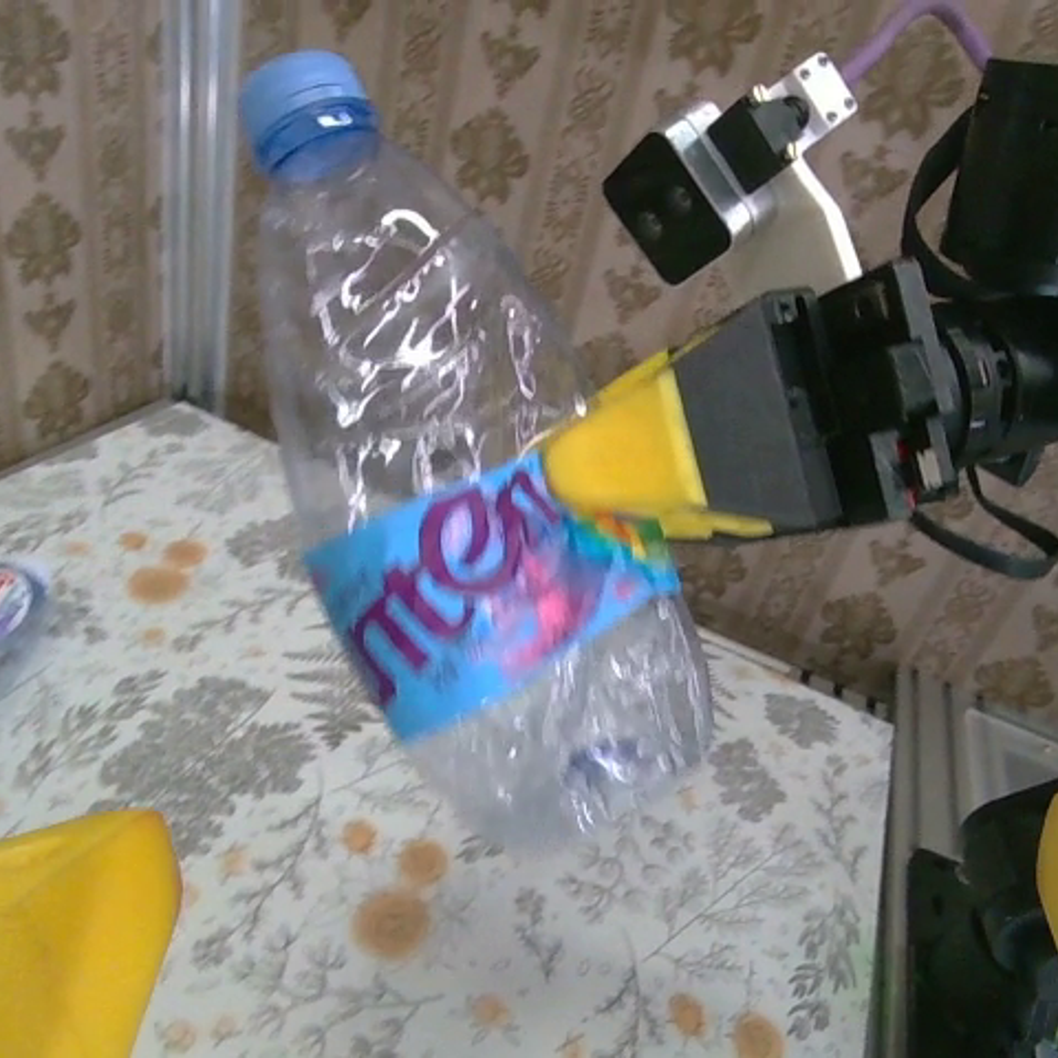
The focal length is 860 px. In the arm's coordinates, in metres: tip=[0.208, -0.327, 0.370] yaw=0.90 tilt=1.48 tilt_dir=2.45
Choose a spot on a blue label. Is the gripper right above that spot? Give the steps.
Blue label: pixel (501, 583)
Spot straight below the gripper: below the image
Error right in the image ≈ -0.013 m
Error up in the image ≈ 0.094 m
Image right, in the arm's axes = (cos(yaw), sin(yaw)) = (cos(0.90), sin(0.90)) = (0.622, 0.783)
Image up, in the arm's axes = (-sin(yaw), cos(yaw)) = (-0.783, 0.622)
Move = error right × image right + error up × image up = -0.013 × (0.622, 0.783) + 0.094 × (-0.783, 0.622) = (-0.082, 0.048) m
New position = tip + move = (0.208, -0.327) + (-0.082, 0.048) = (0.126, -0.279) m
Length of the move = √((-0.082)² + 0.048²) = 0.095 m
Lined up (within 0.02 m)? 0.095 ≥ 0.02, so no
